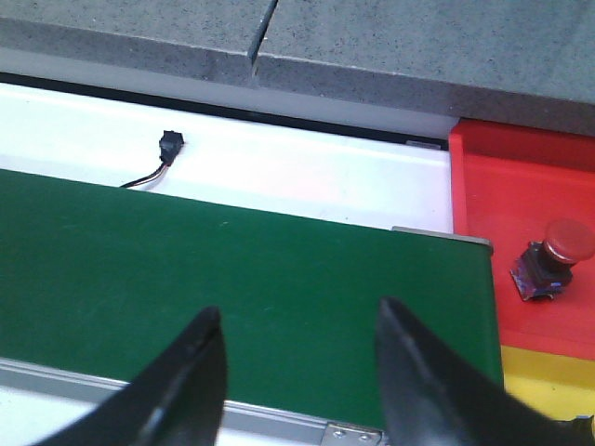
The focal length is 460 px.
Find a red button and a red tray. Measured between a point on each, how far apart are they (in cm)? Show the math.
Red button: pixel (569, 241), depth ≈ 35.3 cm
Red tray: pixel (519, 177), depth ≈ 49.4 cm
Gap across the image ≈ 6.7 cm
Depth gap = 49.4 − 35.3 = 14.1 cm
Straight-line distance = √(gap across the image² + depth gap²) = √(6.7² + 14.1²) = 15.6 cm
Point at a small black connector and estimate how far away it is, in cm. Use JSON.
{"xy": [172, 139], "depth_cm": 49.0}
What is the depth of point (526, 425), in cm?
6.2
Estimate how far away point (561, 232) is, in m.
0.357
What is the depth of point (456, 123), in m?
0.485
